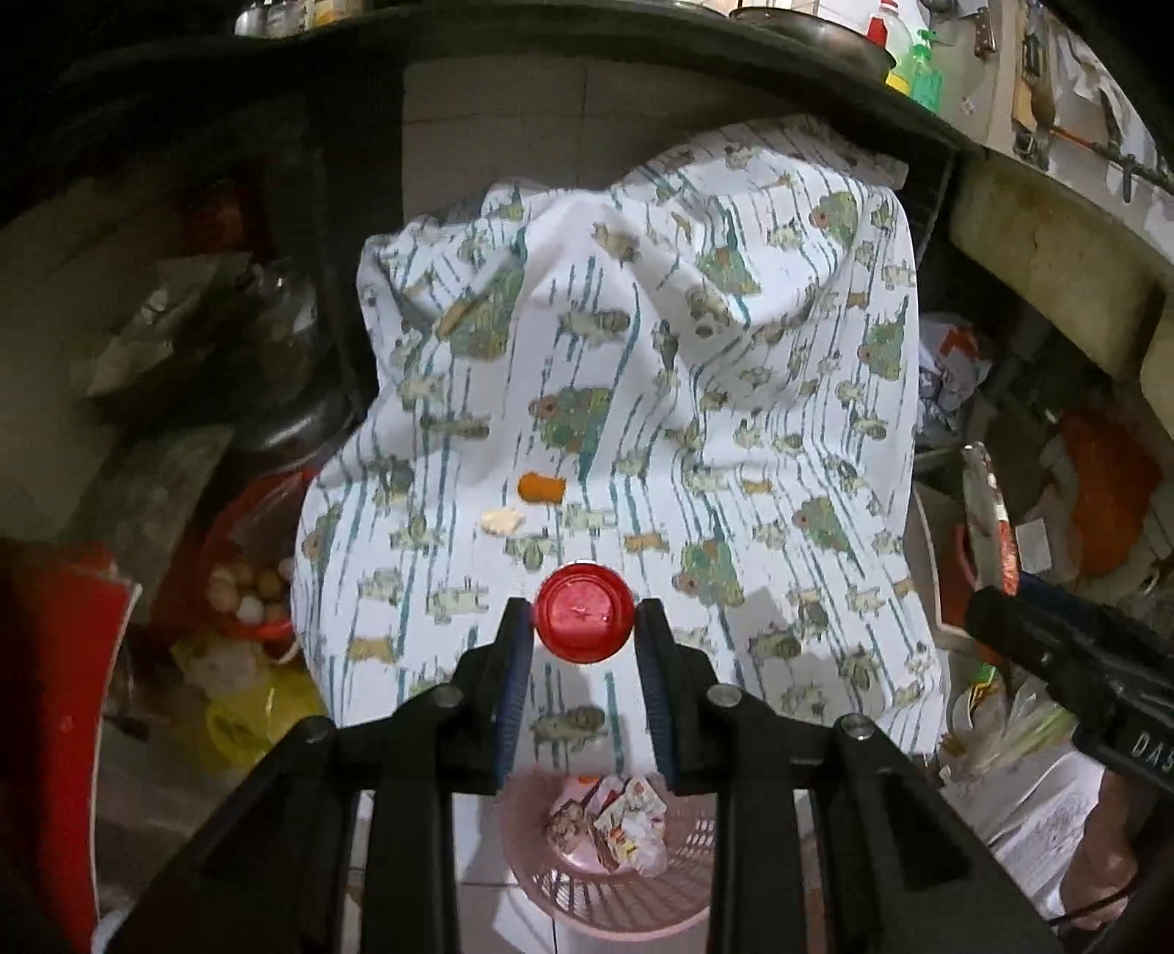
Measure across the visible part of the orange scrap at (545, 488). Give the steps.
Actual size ≈ 4.4 cm
Edge pixels: (517, 487), (565, 489)
Size in the image = √((565 − 517)² + (489 − 487)²) = 48 px
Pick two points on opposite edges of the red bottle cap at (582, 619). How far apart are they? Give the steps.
Actual size ≈ 2.9 cm
Edge pixels: (582, 562), (582, 665)
Size in the image = 665 − 562 = 103 px
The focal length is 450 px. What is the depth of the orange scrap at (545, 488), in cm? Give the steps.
Depth = focal length × actual size / size in the image = 450 × 4.4 / 48 = 41.3 cm
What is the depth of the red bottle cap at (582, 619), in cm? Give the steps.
Depth = focal length × actual size / size in the image = 450 × 2.9 / 103 = 12.7 cm
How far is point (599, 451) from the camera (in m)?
0.411
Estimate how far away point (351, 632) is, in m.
0.308
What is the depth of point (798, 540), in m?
0.421
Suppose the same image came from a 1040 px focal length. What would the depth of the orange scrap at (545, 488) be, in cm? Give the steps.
Depth = focal length × actual size / size in the image = 1040 × 4.4 / 48 = 95.3 cm
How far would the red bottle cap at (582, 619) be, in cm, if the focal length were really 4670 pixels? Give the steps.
Depth = focal length × actual size / size in the image = 4670 × 2.9 / 103 = 131.5 cm
